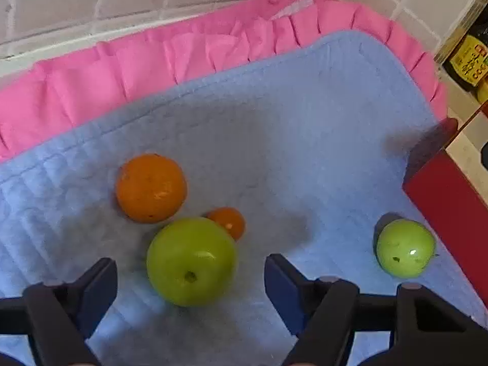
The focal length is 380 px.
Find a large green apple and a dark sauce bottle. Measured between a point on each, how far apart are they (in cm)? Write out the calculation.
Large green apple: pixel (191, 261), depth: about 18.3 cm
Dark sauce bottle: pixel (487, 46), depth: about 51.0 cm
Offset in the image plane: about 61.2 cm
Depth offset = 51.0 - 18.3 = 32.7 cm
Distance = sqrt(offset in the image plane^2 + depth offset^2) = sqrt(61.2^2 + 32.7^2) = 69.4 cm
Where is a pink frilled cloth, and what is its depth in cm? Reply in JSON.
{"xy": [88, 82], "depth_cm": 26.2}
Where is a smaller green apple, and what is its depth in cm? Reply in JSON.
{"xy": [405, 248], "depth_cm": 24.9}
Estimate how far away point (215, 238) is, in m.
0.192
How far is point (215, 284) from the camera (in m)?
0.187
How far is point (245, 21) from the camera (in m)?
0.376
